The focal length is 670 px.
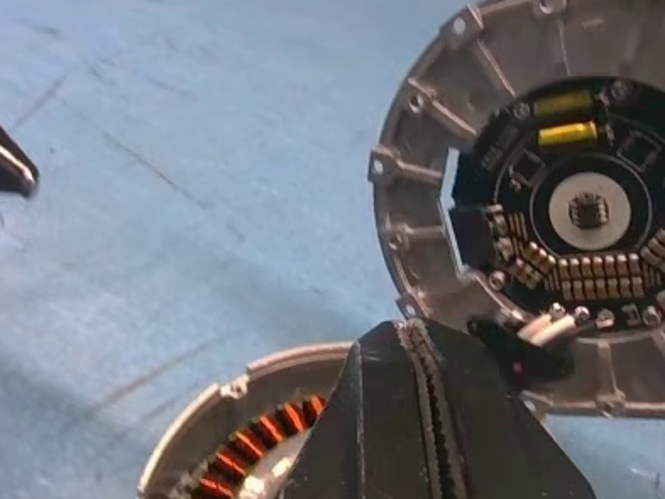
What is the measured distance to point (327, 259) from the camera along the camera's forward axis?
22.6 centimetres

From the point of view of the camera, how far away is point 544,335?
0.14 metres

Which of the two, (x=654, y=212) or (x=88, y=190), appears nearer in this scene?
(x=654, y=212)

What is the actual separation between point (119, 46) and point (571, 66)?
0.24 metres

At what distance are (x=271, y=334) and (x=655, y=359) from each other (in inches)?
4.14

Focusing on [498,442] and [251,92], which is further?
[251,92]

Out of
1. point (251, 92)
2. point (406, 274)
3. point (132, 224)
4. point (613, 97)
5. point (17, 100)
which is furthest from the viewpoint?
point (251, 92)

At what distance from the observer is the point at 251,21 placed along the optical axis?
0.35 metres

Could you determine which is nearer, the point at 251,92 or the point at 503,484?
the point at 503,484

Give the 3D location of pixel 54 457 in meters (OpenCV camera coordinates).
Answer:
(-0.066, 0.050, 0.156)

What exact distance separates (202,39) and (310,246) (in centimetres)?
15.0

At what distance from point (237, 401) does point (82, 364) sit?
58 mm

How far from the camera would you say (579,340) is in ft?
0.46

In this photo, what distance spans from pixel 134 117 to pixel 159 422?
0.470 feet

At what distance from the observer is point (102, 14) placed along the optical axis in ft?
1.08

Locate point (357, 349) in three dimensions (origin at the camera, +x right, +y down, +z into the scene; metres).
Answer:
(0.004, 0.014, 0.089)

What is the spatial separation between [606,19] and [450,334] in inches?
2.60

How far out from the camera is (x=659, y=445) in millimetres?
192

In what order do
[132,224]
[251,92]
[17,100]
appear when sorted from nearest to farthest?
[132,224] → [17,100] → [251,92]

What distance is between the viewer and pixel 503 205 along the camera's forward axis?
0.14 metres

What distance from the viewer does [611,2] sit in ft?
0.38

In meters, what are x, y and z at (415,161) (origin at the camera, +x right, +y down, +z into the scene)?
(0.018, -0.019, 0.145)

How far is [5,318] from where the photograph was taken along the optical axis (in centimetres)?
18.3
